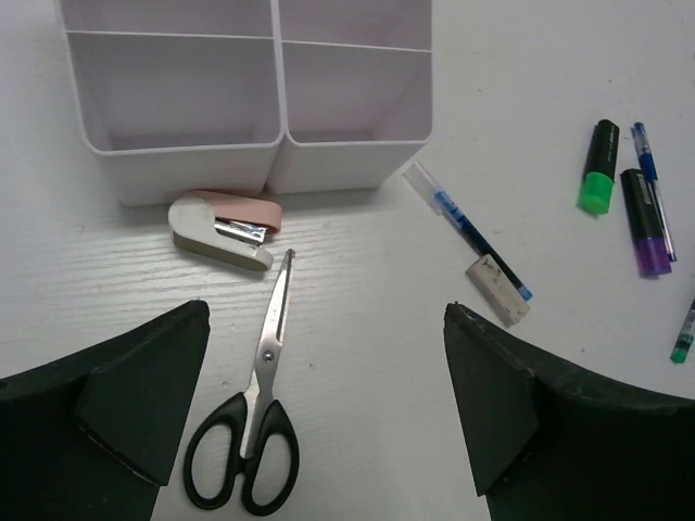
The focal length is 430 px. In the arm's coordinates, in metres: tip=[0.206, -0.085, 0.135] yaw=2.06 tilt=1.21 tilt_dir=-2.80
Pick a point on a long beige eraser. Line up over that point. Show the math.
Long beige eraser: pixel (485, 274)
Spot straight below the gripper: (259, 347)
Error right in the picture: about 0.164 m
Error up in the picture: about 0.060 m
Picture right, in the arm's axes = (cos(yaw), sin(yaw)) = (cos(2.06), sin(2.06)) = (-0.470, 0.883)
Picture up, in the arm's axes = (-sin(yaw), cos(yaw)) = (-0.883, -0.470)
Move = error right * picture right + error up * picture up = 0.164 * (-0.470, 0.883) + 0.060 * (-0.883, -0.470) = (-0.130, 0.117) m
New position = tip + move = (0.206, -0.085) + (-0.130, 0.117) = (0.076, 0.032) m
Distance to move = sqrt((-0.130)^2 + 0.117^2) = 0.175 m
Lined up before the move (within 0.02 m)? 0.175 >= 0.02, so no
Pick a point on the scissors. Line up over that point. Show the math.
Scissors: pixel (254, 417)
Spot straight below the gripper: (259, 347)
Error right in the picture: about -0.001 m
Error up in the picture: about -0.042 m
Picture right, in the arm's axes = (cos(yaw), sin(yaw)) = (cos(2.06), sin(2.06)) = (-0.470, 0.883)
Picture up, in the arm's axes = (-sin(yaw), cos(yaw)) = (-0.883, -0.470)
Move = error right * picture right + error up * picture up = -0.001 * (-0.470, 0.883) + (-0.042) * (-0.883, -0.470) = (0.038, 0.019) m
New position = tip + move = (0.206, -0.085) + (0.038, 0.019) = (0.244, -0.066) m
Distance to move = sqrt(0.038^2 + 0.019^2) = 0.042 m
Lined up before the move (within 0.02 m)? 0.042 >= 0.02, so no
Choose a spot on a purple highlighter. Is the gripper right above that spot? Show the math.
Purple highlighter: pixel (643, 214)
Spot straight below the gripper: (259, 347)
Error right in the picture: about 0.349 m
Error up in the picture: about 0.135 m
Picture right, in the arm's axes = (cos(yaw), sin(yaw)) = (cos(2.06), sin(2.06)) = (-0.470, 0.883)
Picture up, in the arm's axes = (-sin(yaw), cos(yaw)) = (-0.883, -0.470)
Move = error right * picture right + error up * picture up = 0.349 * (-0.470, 0.883) + 0.135 * (-0.883, -0.470) = (-0.283, 0.245) m
New position = tip + move = (0.206, -0.085) + (-0.283, 0.245) = (-0.077, 0.160) m
Distance to move = sqrt((-0.283)^2 + 0.245^2) = 0.374 m
Lined up (within 0.02 m)? 0.374 >= 0.02, so no
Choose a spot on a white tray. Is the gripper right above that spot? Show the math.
White tray: pixel (232, 94)
Spot straight below the gripper: (259, 347)
Error right in the picture: about -0.034 m
Error up in the picture: about 0.141 m
Picture right, in the arm's axes = (cos(yaw), sin(yaw)) = (cos(2.06), sin(2.06)) = (-0.470, 0.883)
Picture up, in the arm's axes = (-sin(yaw), cos(yaw)) = (-0.883, -0.470)
Move = error right * picture right + error up * picture up = -0.034 * (-0.470, 0.883) + 0.141 * (-0.883, -0.470) = (-0.109, -0.096) m
New position = tip + move = (0.206, -0.085) + (-0.109, -0.096) = (0.097, -0.181) m
Distance to move = sqrt((-0.109)^2 + (-0.096)^2) = 0.145 m
Lined up (within 0.02 m)? 0.145 >= 0.02, so no
